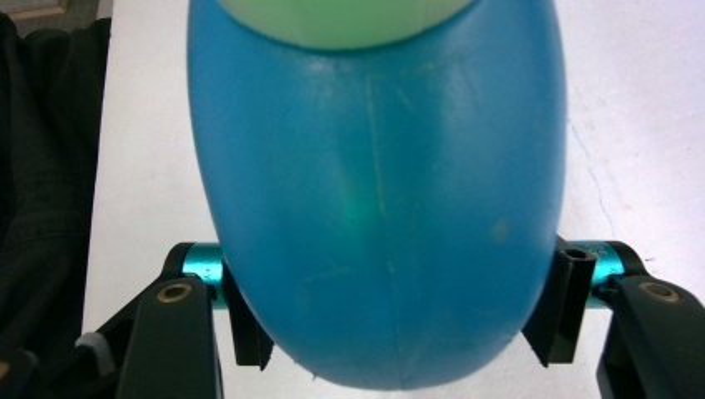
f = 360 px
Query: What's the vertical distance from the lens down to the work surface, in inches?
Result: 7.9 inches
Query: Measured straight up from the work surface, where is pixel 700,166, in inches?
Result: 0.0 inches
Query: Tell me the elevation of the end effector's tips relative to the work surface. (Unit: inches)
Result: 3.6 inches
